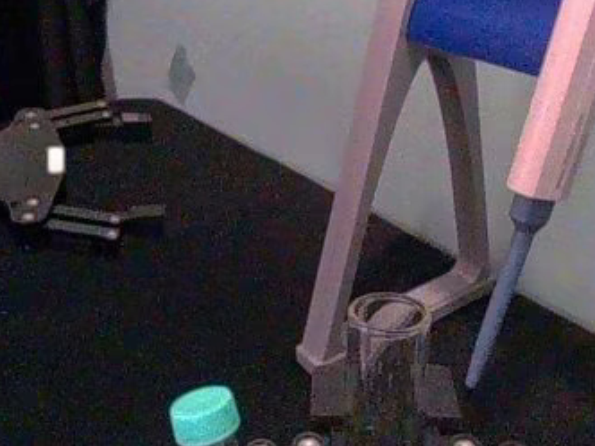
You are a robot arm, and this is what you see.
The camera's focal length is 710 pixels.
<question>At which pixel can you see a tube, and how far away, in m?</question>
<answer><388, 380>, 0.14 m</answer>
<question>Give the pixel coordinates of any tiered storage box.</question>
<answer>I can't see the tiered storage box here.</answer>
